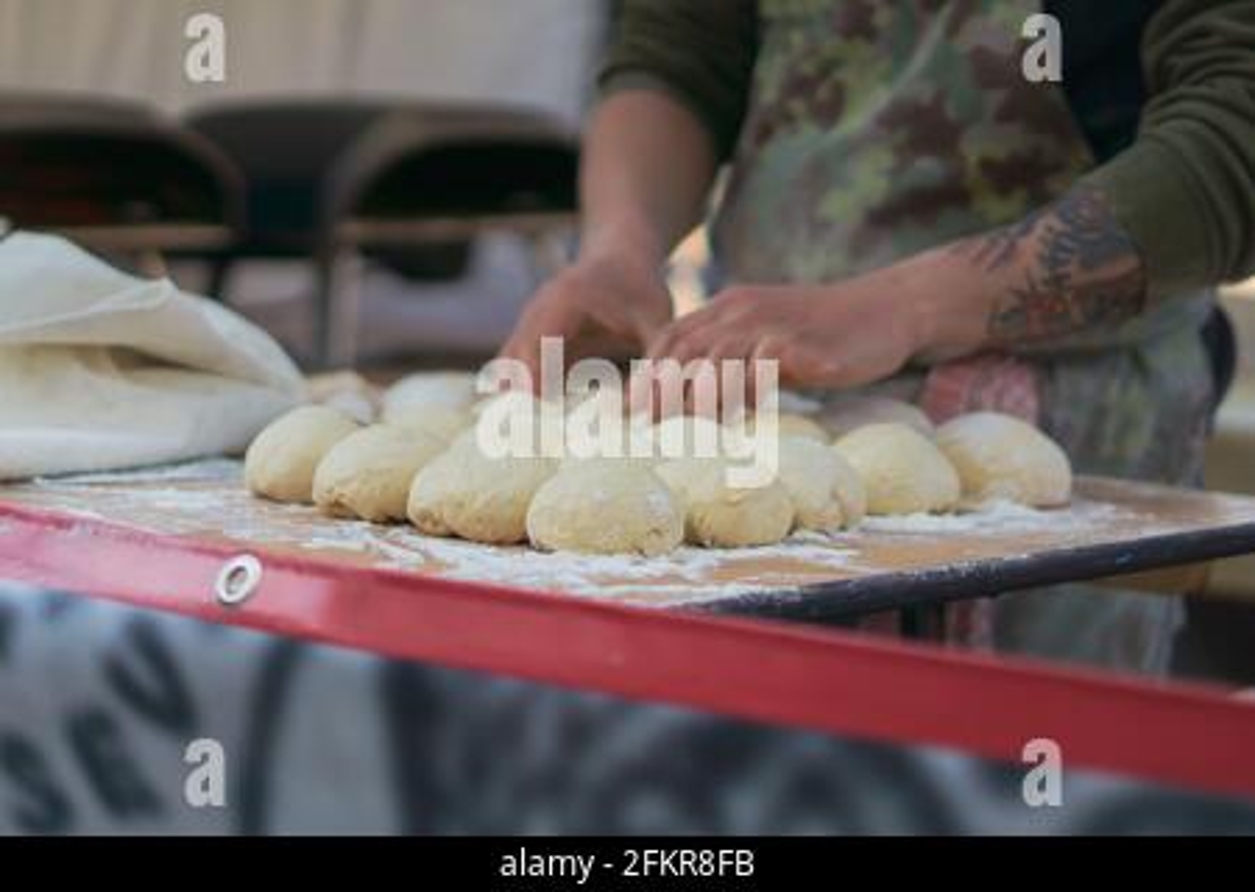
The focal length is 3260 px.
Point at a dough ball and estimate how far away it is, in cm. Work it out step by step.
Location: (606, 511)
Endpoints: (531, 508), (681, 514)
Size in the image = sqrt((681 - 531)^2 + (514 - 508)^2) = 150 px
Physical size: about 8.5 cm
Distance from the camera = focal length * physical size / size in the image = 3260 * 8.5 / 150 = 184.7 cm
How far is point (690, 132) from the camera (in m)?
2.58
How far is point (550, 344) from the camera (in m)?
2.28
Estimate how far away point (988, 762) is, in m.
1.46
